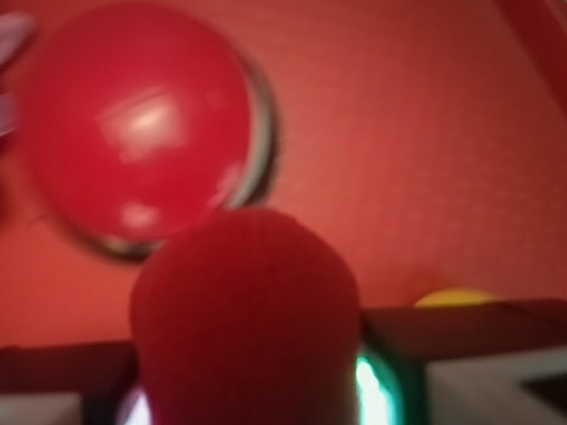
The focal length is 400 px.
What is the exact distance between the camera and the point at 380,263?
0.502 feet

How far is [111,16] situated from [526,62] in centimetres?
15.7

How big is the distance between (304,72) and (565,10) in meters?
0.104

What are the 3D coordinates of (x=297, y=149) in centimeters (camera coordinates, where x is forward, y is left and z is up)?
(15.2, -0.5, 2.3)

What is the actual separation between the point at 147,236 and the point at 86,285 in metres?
0.048

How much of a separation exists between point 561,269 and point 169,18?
17.2 cm

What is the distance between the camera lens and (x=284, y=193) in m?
0.150

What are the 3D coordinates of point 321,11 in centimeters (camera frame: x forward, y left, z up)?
(15.6, -1.5, 7.7)

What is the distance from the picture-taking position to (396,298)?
15.3cm

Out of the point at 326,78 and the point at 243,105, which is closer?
the point at 243,105

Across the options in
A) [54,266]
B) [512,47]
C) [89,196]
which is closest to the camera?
[89,196]

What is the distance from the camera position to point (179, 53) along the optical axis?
0.369 ft

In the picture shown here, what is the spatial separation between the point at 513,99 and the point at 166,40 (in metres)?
0.135

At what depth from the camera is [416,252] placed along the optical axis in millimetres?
155

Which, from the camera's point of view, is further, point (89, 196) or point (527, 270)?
point (527, 270)

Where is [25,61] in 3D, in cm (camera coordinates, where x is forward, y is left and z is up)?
(14.0, 9.5, 5.7)

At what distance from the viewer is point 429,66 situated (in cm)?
16.0

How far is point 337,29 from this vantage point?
0.156m

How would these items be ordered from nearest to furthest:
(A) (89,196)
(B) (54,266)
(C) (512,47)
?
1. (A) (89,196)
2. (B) (54,266)
3. (C) (512,47)

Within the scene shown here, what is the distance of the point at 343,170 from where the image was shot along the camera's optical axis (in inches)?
6.04

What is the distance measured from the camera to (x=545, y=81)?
16.5 centimetres

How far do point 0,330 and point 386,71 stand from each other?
0.175m

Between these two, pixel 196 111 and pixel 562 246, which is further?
pixel 562 246
